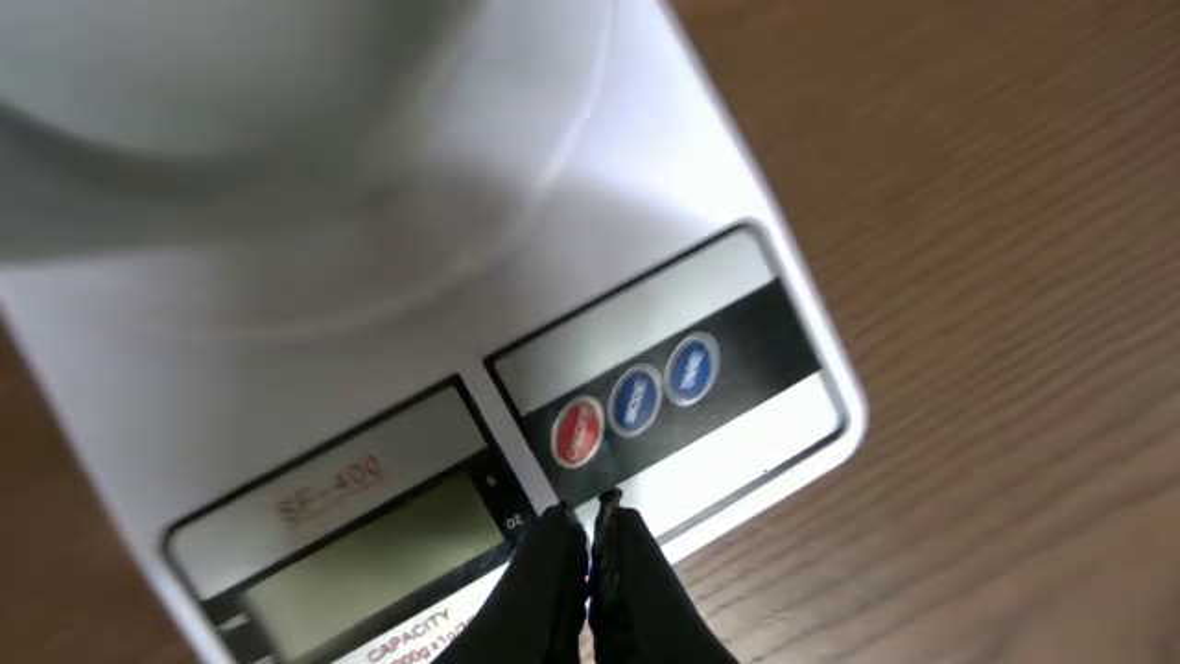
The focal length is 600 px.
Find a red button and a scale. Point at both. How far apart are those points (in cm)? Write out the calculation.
Red button: pixel (579, 432), depth ≈ 13.2 cm
Scale: pixel (721, 166), depth ≈ 13.5 cm
Difference across the image ≈ 6.7 cm
Depth difference = 13.5 - 13.2 = 0.3 cm
Total distance = √(difference across the image² + depth difference²) = √(6.7² + 0.3²) = 6.7 cm
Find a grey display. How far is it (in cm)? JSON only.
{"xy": [369, 554], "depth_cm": 12.6}
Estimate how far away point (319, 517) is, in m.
0.12
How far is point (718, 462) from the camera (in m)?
0.14
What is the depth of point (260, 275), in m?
0.12
